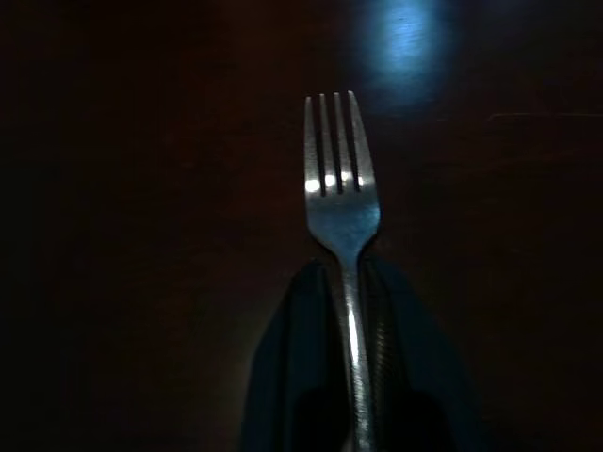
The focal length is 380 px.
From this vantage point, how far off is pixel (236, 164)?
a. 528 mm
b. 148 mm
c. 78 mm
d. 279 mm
b
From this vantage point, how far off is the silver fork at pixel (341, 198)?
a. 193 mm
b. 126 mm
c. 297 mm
b
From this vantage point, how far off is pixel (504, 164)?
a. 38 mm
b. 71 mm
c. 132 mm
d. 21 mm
c
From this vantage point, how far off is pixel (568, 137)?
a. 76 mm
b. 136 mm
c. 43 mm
b
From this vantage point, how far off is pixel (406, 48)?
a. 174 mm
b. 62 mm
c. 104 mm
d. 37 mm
a
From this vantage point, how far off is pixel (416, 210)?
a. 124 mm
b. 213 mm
a
